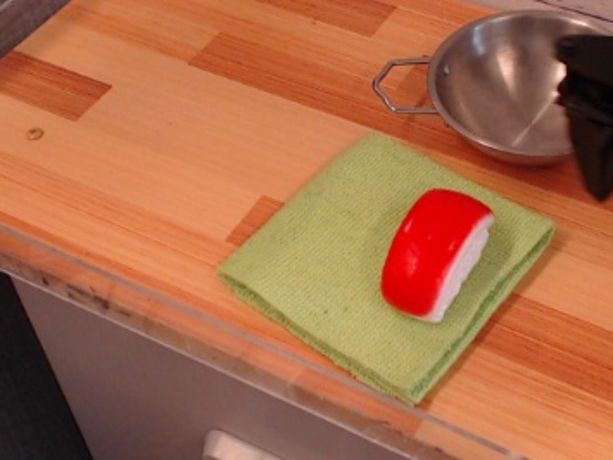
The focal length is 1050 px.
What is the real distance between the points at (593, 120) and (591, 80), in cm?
1.5
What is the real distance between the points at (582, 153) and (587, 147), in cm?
0.5
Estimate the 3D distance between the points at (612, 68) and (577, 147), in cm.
4.0
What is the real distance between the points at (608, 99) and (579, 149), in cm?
2.4
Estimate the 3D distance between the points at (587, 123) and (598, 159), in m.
0.019
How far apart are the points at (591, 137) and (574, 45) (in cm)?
3.4
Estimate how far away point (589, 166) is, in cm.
39.8
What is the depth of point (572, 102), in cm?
37.8
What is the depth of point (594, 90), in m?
0.377
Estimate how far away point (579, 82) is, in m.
0.380
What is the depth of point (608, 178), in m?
0.406
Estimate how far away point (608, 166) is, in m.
0.400
